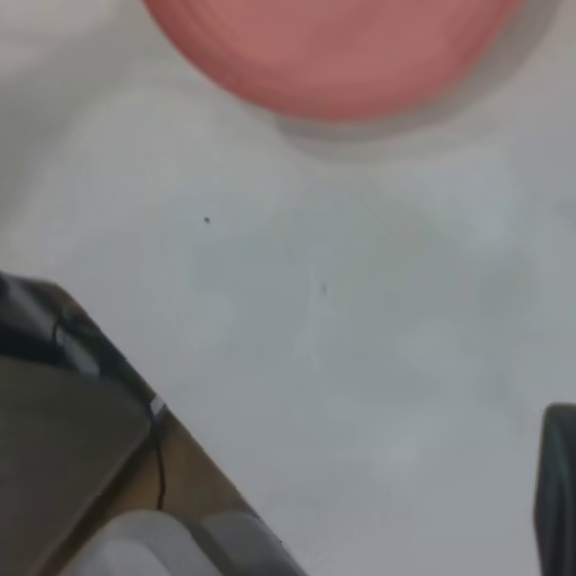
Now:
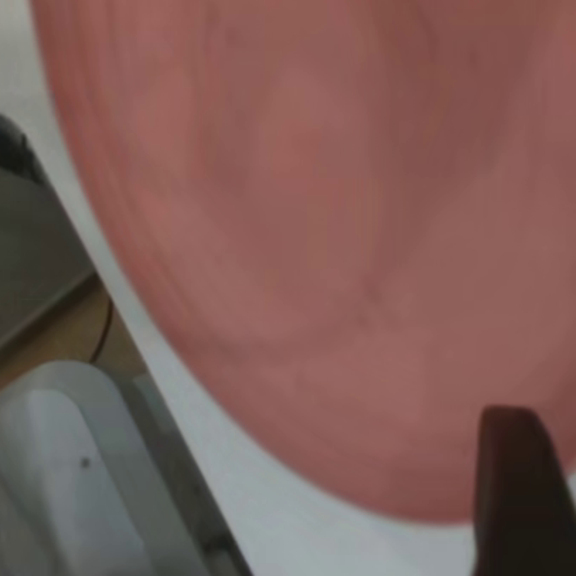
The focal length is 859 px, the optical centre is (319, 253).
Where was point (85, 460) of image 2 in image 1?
out of view
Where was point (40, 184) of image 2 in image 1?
[76, 371]
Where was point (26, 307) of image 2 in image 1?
[84, 493]
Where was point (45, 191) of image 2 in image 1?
[83, 376]
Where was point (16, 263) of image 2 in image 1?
[68, 450]
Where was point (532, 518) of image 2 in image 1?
on the gripper
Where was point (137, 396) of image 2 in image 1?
[205, 531]
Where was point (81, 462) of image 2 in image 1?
out of view
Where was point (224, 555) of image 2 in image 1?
out of view
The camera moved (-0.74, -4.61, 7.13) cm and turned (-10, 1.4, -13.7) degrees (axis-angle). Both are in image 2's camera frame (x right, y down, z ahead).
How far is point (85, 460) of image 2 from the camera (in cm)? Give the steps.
In image 1: out of view, so can't triangulate
Estimated depth ~ 71.5 cm
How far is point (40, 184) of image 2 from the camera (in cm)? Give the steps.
In image 1: (76, 371)
Lens distortion: small
Without the rotation = (76, 371) rotated by (10, -1.4, 13.7) degrees = (51, 158)
Shift in y = 158 - 184 = -26 px
Pixels from centre = 158 - 253 = -95 px
Depth = (focal length * move down - pixels from centre * move ahead) / shift = (859 * (-4.61) - (-95) * 7.13) / (-26) = (-3959.99 - (-677.35)) / (-26) = -3282.64 / (-26) = 126.3 cm
